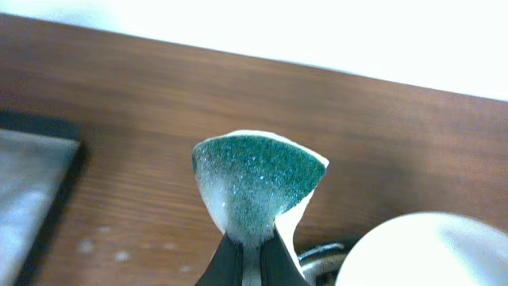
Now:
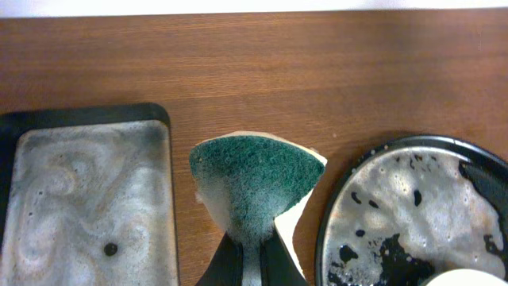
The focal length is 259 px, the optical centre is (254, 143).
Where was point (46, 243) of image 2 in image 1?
out of view
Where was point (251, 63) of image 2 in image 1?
[213, 104]
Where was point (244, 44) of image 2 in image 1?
[214, 83]
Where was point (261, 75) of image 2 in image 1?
[219, 120]
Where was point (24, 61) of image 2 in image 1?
out of view
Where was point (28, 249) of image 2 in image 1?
out of view
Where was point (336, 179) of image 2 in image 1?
hidden
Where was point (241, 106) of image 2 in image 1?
[183, 148]
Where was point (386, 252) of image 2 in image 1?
out of view
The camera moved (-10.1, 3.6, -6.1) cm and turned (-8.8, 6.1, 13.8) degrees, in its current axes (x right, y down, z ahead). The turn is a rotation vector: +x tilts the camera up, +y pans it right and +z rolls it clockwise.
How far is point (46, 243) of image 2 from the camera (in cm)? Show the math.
In image 1: out of view, so can't triangulate
Depth ≈ 27.0 cm
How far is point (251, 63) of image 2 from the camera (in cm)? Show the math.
In image 1: (213, 104)
Lens distortion: small
Corrected for the turn = (213, 104) rotated by (8.8, -6.1, -13.8) degrees = (169, 76)
Disparity in x = 169 - 251 = -82 px
Pixels from centre = 169 - 254 = -85 px
Depth = (focal length * move right - pixels from centre * move ahead) / disparity = (259 * (-10.1) - (-85) * (-6.1)) / (-82) = (-2615.9 - 518.5) / (-82) = -3134.4 / (-82) = 38.2 cm
